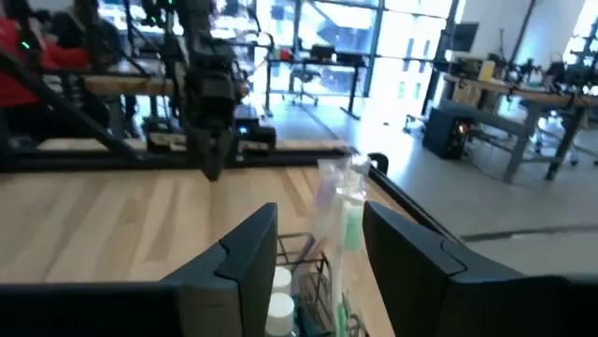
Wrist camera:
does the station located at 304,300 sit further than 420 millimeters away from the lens No
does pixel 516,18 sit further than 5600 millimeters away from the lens No
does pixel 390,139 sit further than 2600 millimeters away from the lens Yes
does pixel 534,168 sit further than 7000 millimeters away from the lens No
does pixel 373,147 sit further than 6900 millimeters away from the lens No
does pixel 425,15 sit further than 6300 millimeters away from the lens No
